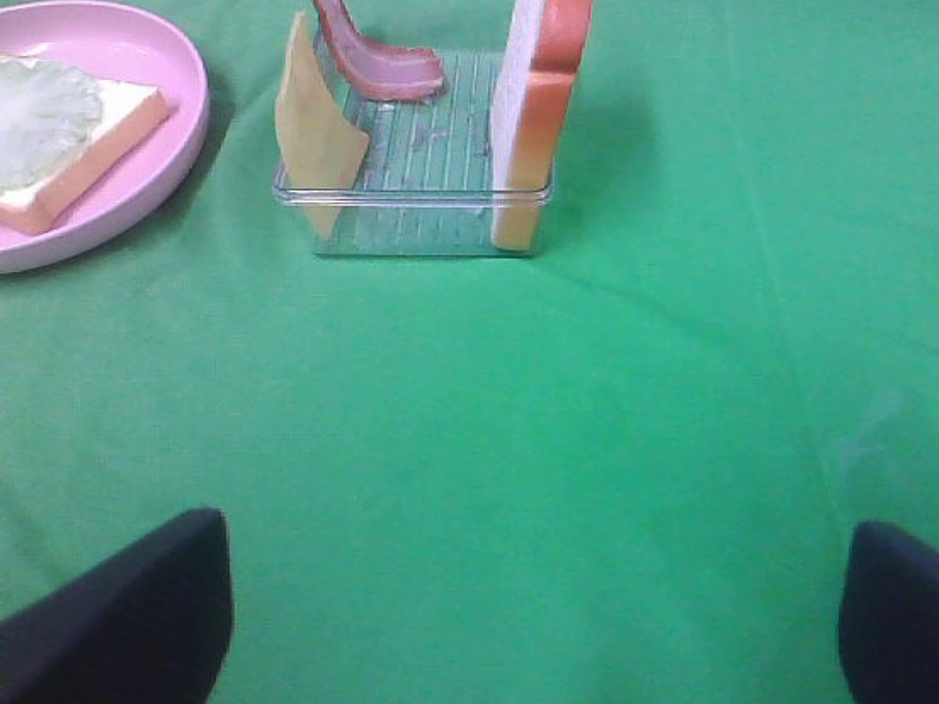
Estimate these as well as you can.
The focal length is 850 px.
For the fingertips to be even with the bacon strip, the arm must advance 43.4 centimetres.
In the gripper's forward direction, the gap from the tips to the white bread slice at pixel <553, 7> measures 26.7 centimetres.
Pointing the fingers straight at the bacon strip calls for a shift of 8.6 centimetres to the left and 4.9 centimetres up.
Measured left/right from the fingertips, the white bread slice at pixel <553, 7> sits 0.9 centimetres to the right.
